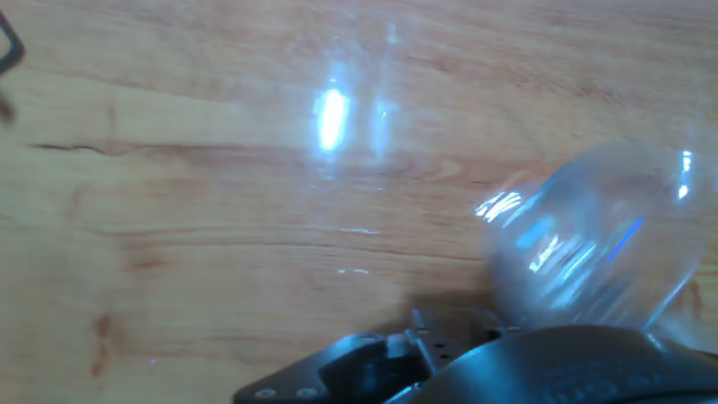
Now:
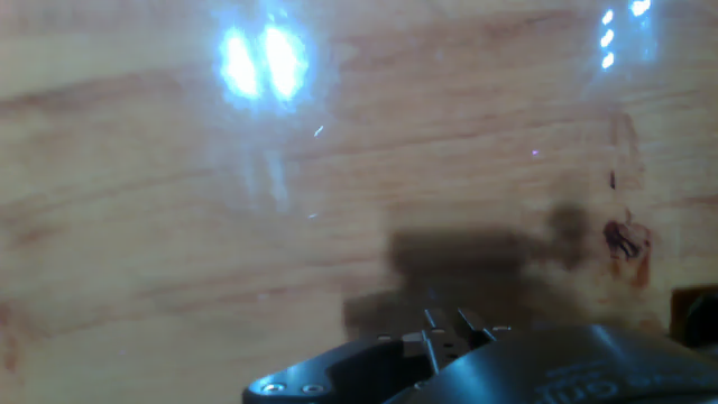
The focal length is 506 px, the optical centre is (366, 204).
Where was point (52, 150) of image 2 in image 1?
[184, 196]
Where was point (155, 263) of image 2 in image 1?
[243, 312]
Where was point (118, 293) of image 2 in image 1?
[204, 331]
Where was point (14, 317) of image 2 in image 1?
[110, 330]
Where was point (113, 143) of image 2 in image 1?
[236, 201]
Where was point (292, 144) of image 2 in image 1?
[386, 235]
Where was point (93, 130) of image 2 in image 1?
[223, 187]
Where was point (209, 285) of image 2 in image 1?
[283, 343]
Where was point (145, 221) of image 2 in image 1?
[244, 273]
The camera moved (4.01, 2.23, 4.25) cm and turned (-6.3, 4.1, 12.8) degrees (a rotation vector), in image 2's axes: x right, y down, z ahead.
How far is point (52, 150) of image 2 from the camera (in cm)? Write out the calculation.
Match in image 1: (184, 196)
Lens distortion: small
Corrected for the turn = (184, 196) rotated by (6.3, -4.1, -12.8) degrees = (138, 186)
Shift in x = 138 − 52 = 86 px
Pixels from centre = 138 − 366 = -228 px
Depth = (focal length × move right − pixels from centre × move ahead) ÷ shift = (506 × 4.01 − (-228) × 4.25) ÷ 86 = (2029.06 − (-969)) ÷ 86 = 2998.06 ÷ 86 = 34.9 cm
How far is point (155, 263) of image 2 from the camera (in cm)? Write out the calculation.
Match in image 1: (243, 312)
Lens distortion: small
Corrected for the turn = (243, 312) rotated by (6.3, -4.1, -12.8) degrees = (228, 285)
Shift in x = 228 − 155 = 73 px
Pixels from centre = 228 − 366 = -138 px
Depth = (focal length × move right − pixels from centre × move ahead) ÷ shift = (506 × 4.01 − (-138) × 4.25) ÷ 73 = (2029.06 − (-586.5)) ÷ 73 = 2615.56 ÷ 73 = 35.8 cm
